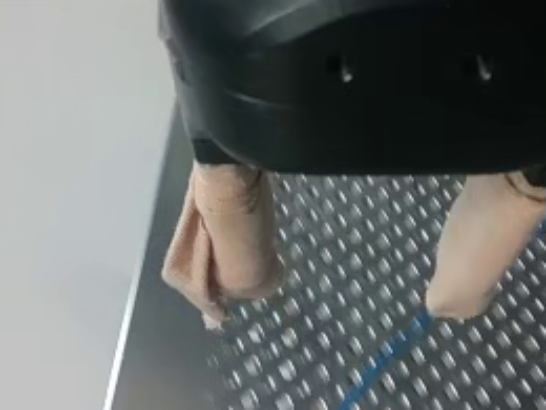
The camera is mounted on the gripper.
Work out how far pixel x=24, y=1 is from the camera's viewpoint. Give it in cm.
Roughly 51 cm
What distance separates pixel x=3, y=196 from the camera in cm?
Roughly 41 cm
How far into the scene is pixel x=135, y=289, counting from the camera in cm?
Roughly 38 cm
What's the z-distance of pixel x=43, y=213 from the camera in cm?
Roughly 40 cm
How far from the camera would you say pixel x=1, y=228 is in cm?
Roughly 39 cm
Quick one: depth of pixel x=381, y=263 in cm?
Roughly 42 cm
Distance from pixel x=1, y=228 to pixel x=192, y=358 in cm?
Roughly 14 cm
